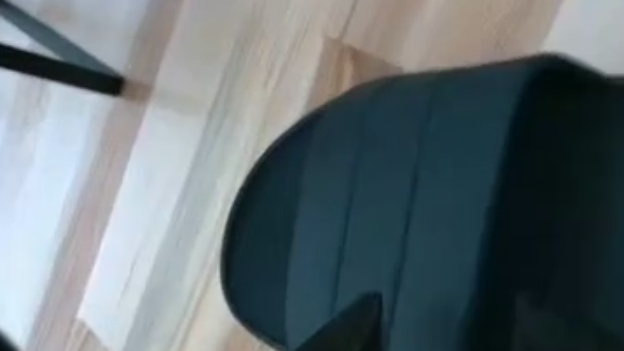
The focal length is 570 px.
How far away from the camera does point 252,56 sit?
252 mm

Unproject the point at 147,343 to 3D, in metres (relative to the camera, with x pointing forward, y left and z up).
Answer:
(0.279, 0.077, -0.081)

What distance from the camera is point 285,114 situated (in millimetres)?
236

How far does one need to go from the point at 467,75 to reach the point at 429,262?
45 mm

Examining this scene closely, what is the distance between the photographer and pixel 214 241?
0.256 metres

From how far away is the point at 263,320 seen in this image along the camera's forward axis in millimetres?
195

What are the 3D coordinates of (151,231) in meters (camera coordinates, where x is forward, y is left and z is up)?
(0.286, 0.076, -0.027)

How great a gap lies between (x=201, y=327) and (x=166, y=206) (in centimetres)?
6.0

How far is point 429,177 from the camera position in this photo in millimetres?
125

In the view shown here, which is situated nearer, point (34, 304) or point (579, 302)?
point (579, 302)

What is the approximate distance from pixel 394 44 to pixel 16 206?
0.274 meters

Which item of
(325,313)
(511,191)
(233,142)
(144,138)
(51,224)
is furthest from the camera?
(51,224)

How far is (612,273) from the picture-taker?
4.65 inches

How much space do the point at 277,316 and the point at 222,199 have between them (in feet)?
0.258

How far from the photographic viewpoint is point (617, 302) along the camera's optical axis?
0.383 feet

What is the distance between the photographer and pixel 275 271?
0.627 ft

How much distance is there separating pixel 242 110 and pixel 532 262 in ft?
0.529

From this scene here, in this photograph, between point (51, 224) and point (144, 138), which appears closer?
point (144, 138)

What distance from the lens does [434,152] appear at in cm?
12.6

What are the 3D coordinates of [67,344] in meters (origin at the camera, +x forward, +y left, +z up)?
(0.324, 0.131, -0.093)

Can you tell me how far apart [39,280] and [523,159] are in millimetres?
314

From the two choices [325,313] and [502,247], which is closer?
[502,247]

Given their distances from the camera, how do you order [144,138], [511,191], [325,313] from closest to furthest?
[511,191] → [325,313] → [144,138]
